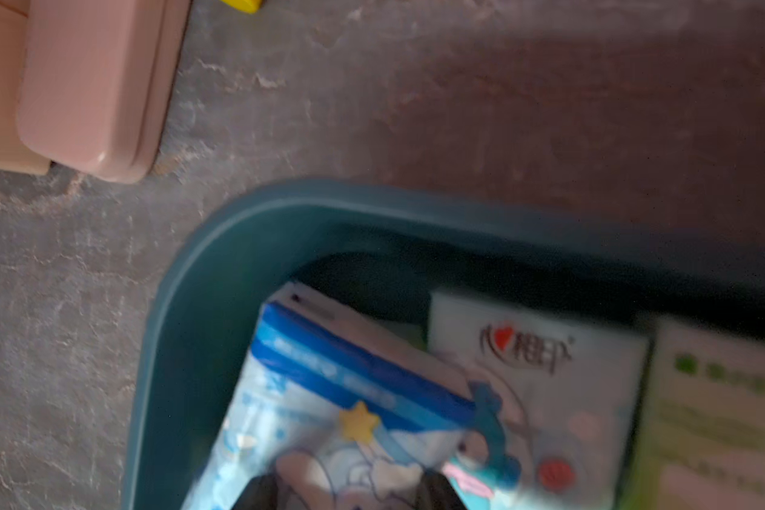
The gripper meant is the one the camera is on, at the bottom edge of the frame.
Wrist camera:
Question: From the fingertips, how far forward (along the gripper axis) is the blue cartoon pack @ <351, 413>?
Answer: 6 millimeters.

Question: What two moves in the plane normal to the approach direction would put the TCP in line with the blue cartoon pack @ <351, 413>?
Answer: 2 millimeters right and 20 millimeters up to line up with the blue cartoon pack @ <351, 413>.

